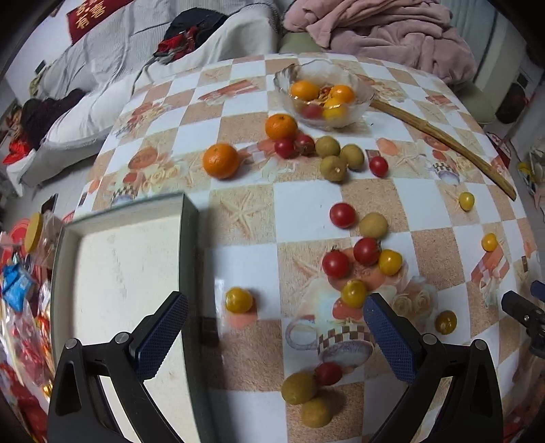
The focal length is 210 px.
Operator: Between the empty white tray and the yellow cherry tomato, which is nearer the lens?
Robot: the yellow cherry tomato
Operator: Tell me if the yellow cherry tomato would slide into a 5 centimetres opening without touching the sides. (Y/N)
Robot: Y
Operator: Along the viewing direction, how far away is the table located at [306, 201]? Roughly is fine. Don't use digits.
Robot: twenty centimetres
